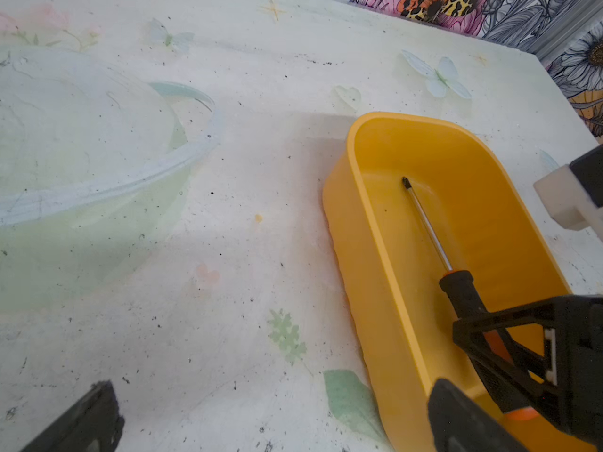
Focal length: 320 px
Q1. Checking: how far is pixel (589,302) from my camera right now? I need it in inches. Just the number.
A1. 6.7

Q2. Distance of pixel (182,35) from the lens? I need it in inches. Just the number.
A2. 12.0

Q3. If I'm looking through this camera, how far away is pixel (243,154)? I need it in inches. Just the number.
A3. 10.7

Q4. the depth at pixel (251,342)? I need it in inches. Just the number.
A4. 8.2

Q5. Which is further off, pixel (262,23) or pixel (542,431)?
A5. pixel (262,23)

